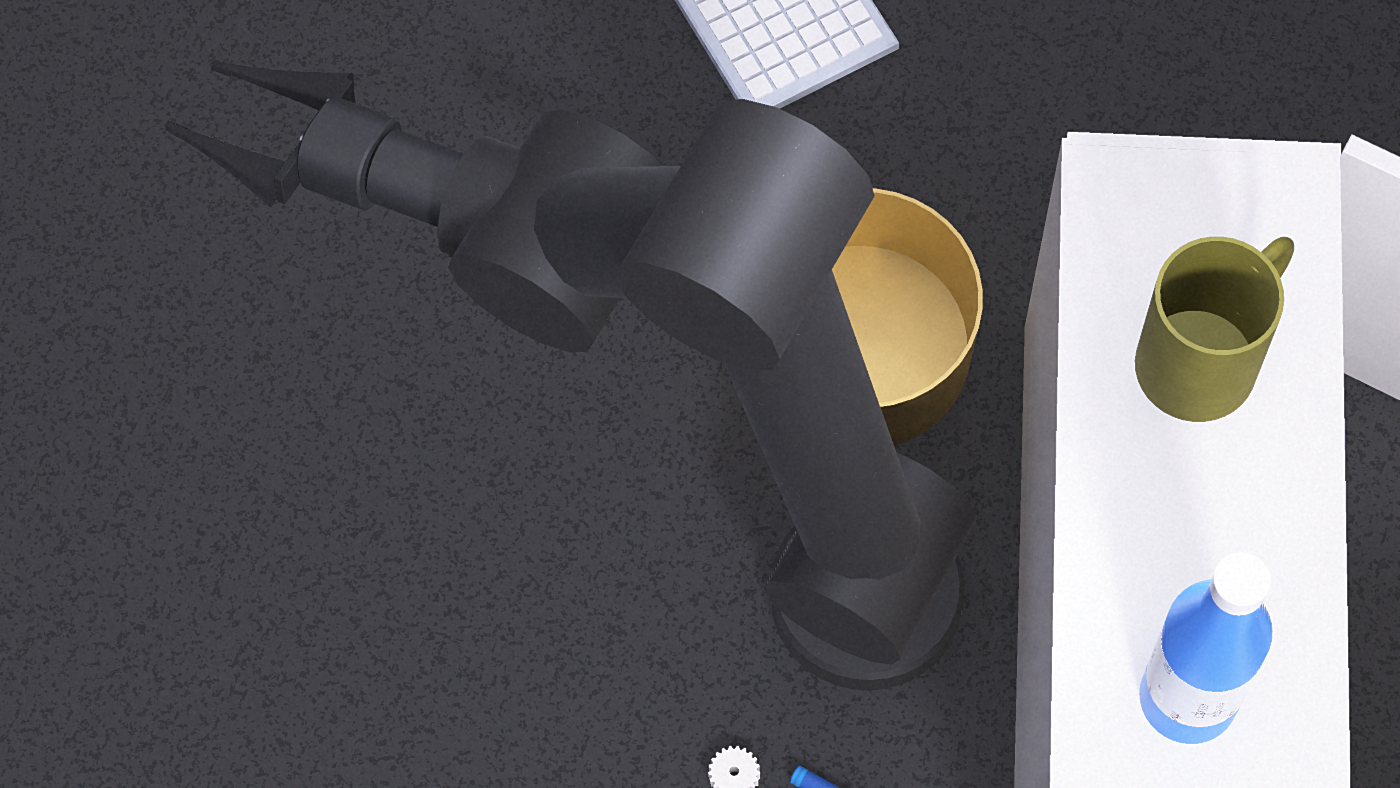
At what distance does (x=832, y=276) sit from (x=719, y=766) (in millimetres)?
512

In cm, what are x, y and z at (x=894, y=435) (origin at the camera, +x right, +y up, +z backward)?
(14.1, -3.0, -230.3)

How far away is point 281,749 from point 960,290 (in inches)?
23.36

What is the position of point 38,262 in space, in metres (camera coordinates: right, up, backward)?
(-0.497, 0.099, -2.393)

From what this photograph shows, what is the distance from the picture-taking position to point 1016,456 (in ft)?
7.616

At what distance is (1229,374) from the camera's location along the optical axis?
1.912 metres

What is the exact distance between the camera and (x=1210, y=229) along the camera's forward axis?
203.2 centimetres

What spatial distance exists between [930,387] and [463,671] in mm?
389

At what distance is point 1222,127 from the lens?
2413mm

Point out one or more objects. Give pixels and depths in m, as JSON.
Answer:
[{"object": "bottle", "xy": [1208, 652], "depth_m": 1.766}]

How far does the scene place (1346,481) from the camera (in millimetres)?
2309

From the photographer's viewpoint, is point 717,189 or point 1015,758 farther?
point 1015,758

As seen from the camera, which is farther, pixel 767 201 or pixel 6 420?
pixel 6 420

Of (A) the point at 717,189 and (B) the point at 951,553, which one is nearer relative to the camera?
(A) the point at 717,189

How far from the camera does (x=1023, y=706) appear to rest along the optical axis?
2.175 metres

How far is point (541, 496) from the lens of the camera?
2.318 metres

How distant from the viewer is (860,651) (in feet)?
7.197

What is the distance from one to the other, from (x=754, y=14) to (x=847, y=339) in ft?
1.993
